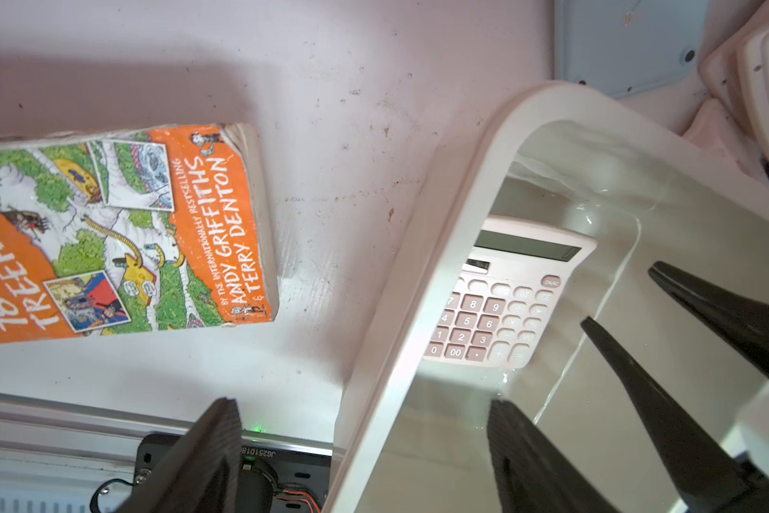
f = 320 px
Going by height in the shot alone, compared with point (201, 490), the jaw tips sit higher.
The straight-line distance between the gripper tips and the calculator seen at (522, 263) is 20 centimeters.
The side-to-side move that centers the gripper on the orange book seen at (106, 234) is 17 centimeters to the left.
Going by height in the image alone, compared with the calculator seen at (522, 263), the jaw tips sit lower.
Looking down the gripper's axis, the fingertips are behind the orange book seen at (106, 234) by 11 centimeters.
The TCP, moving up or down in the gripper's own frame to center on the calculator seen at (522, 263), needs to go 5 centimeters down.
